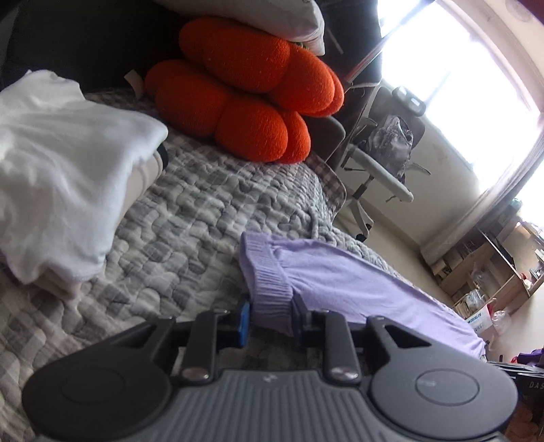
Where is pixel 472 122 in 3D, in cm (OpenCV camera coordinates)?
(190.9, -111.1, 162.7)

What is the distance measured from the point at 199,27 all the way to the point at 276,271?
41.4 centimetres

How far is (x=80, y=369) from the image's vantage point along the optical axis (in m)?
0.053

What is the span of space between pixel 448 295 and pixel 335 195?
7.384 feet

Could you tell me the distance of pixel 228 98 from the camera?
13.87 inches

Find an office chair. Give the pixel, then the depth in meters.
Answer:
(380, 172), 1.326 meters

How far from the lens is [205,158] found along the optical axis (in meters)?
0.340

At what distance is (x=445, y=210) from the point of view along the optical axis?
2064 mm

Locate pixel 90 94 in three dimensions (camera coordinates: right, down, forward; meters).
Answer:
(-0.284, -0.231, 0.279)

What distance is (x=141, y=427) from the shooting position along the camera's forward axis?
0.131ft

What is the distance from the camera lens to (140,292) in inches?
6.08

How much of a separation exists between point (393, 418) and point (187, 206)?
0.779 ft

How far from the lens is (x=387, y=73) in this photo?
163.9cm

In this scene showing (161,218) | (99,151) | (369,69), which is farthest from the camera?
(369,69)

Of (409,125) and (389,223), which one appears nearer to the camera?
(409,125)

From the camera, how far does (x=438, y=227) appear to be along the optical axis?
2164 millimetres

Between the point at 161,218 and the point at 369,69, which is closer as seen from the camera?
the point at 161,218

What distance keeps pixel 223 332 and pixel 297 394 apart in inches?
1.73
